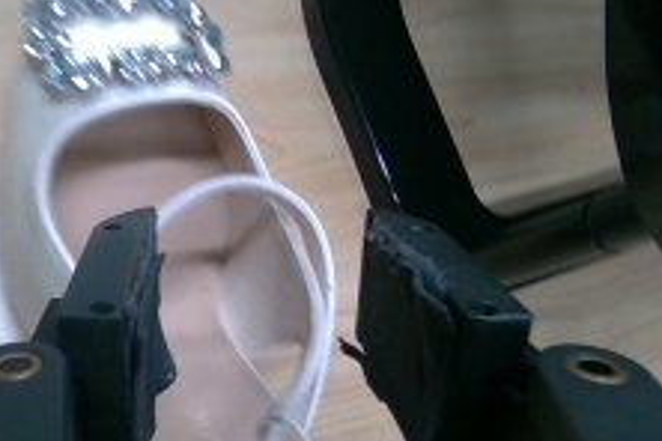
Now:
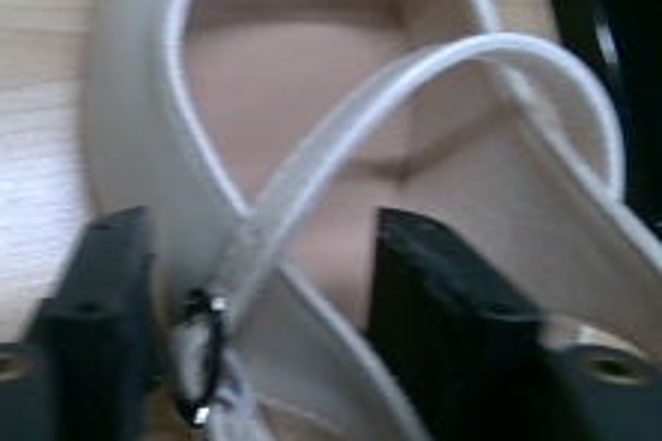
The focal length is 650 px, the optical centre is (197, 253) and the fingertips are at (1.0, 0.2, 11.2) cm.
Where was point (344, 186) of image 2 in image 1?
[188, 270]
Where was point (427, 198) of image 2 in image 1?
[237, 272]
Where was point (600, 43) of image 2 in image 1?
[374, 150]
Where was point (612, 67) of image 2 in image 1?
[384, 166]
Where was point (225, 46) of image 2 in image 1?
[92, 180]
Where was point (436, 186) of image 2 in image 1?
[241, 264]
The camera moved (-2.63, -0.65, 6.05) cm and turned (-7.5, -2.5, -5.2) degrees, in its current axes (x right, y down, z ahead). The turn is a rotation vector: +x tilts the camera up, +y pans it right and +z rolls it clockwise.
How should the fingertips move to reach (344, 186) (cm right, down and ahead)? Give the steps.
Match in image 1: (188, 270)
Lens distortion: small
With the camera's turn undone = (188, 270) rotated by (7.5, 2.5, 5.2) degrees = (219, 185)
Shift in x = 219 - 344 = -125 px
Pixels from centre = 219 - 197 = 22 px
Depth = (focal length × move right - pixels from centre × move ahead) / shift = (650 × (-2.63) - 22 × 6.05) / (-125) = (-1709.5 - 133.1) / (-125) = -1842.6 / (-125) = 14.7 cm
Right of the camera = (x - centre x) × depth / focal length = (344 - 197) × 14.7 / 650 = 3.3 cm
Down from the camera = (y - centre y) × depth / focal length = (186 - 253) × 14.7 / 650 = -1.5 cm
From the fingertips = (right, down, depth) - fingertips = (3.3, -1.5, 14.7) - (1.0, 0.2, 11.2) = (2.3, -1.7, 3.5) cm
Would closing now pinch that exact spot? no
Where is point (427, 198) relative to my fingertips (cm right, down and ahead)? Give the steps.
Match in image 1: (237, 272)
Lens distortion: small
With the camera's turn undone = (237, 272) rotated by (7.5, 2.5, 5.2) degrees = (268, 192)
Shift in x = 268 - 427 = -159 px
Pixels from centre = 268 - 197 = 71 px
Depth = (focal length × move right - pixels from centre × move ahead) / shift = (650 × (-2.63) - 71 × 6.05) / (-159) = (-1709.5 - 429.55) / (-159) = -2139.05 / (-159) = 13.5 cm
Right of the camera = (x - centre x) × depth / focal length = (427 - 197) × 13.5 / 650 = 4.8 cm
Down from the camera = (y - centre y) × depth / focal length = (198 - 253) × 13.5 / 650 = -1.1 cm
From the fingertips = (right, down, depth) - fingertips = (4.8, -1.1, 13.5) - (1.0, 0.2, 11.2) = (3.8, -1.3, 2.3) cm
Would closing now pinch that exact spot? no
